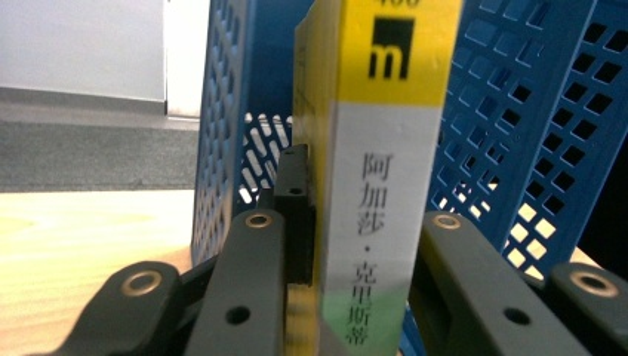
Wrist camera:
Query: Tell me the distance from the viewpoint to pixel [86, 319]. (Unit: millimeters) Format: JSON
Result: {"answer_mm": 50}
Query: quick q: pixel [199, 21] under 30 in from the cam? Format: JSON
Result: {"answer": false}
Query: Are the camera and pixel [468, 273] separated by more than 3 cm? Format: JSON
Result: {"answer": true}
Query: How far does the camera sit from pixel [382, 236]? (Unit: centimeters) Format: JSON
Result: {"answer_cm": 6.5}
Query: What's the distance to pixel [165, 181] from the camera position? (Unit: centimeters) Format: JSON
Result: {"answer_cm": 119.3}
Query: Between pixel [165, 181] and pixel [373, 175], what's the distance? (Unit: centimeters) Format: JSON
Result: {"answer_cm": 126.6}
